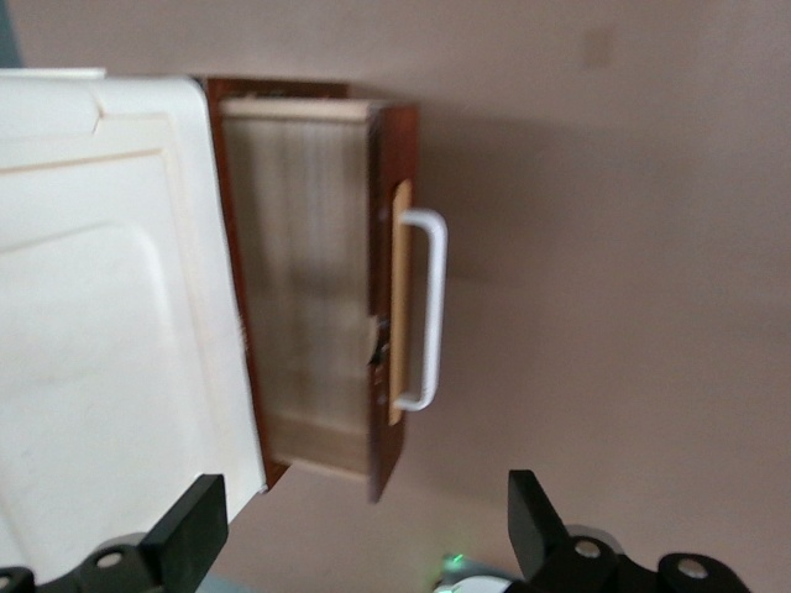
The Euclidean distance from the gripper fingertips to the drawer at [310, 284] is 0.22 m.
